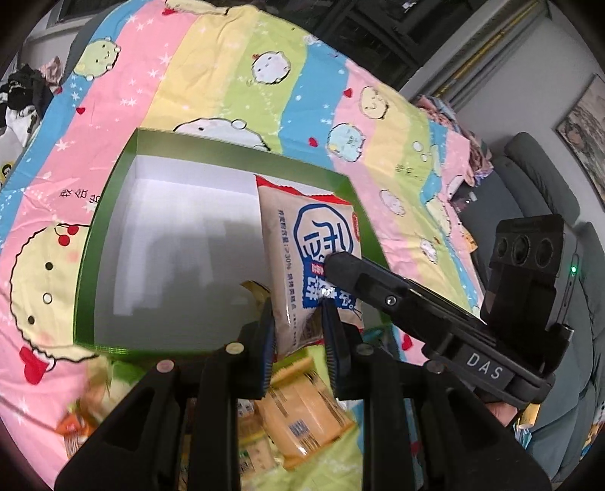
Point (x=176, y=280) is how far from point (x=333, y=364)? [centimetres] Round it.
I'd say 17 centimetres.
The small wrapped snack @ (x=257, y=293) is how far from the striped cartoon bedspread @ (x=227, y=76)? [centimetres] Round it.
I'd say 36 centimetres.
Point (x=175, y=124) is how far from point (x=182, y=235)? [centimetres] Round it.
I'd say 21 centimetres.
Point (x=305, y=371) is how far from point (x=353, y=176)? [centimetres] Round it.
I'd say 40 centimetres.
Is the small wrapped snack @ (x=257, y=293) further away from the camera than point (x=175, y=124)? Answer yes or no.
No
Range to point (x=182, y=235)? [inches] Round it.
Somewhere near 8 inches.
